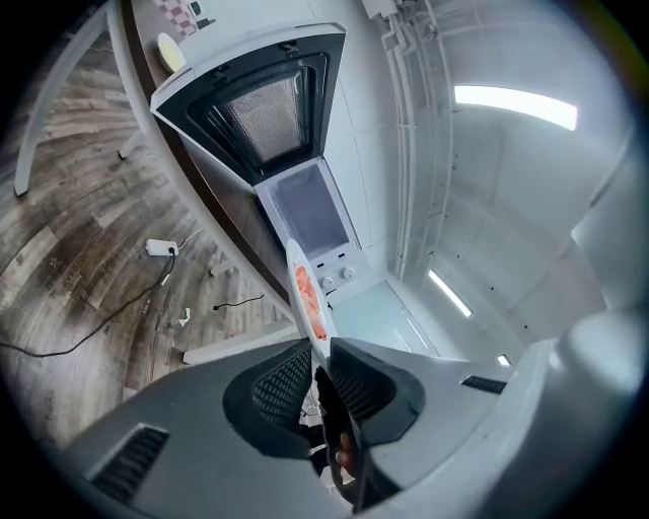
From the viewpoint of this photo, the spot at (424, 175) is 89.9 in away.
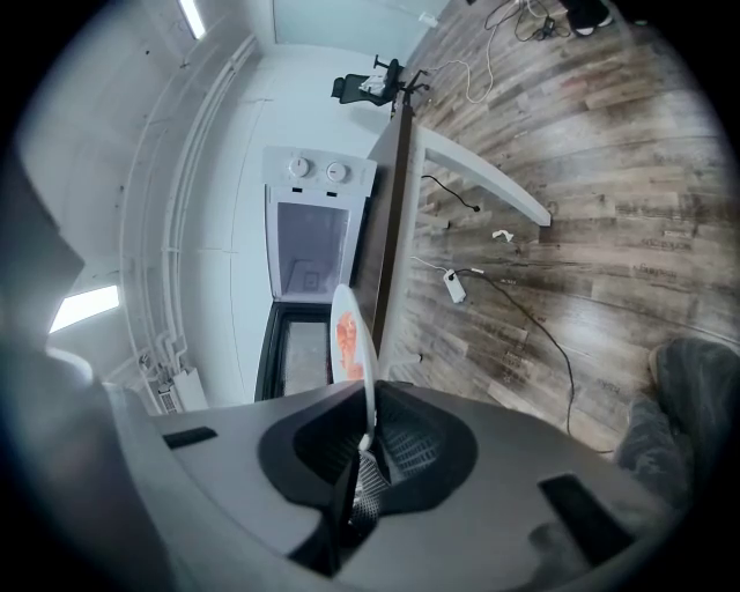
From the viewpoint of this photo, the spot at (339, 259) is 19.5 in away.
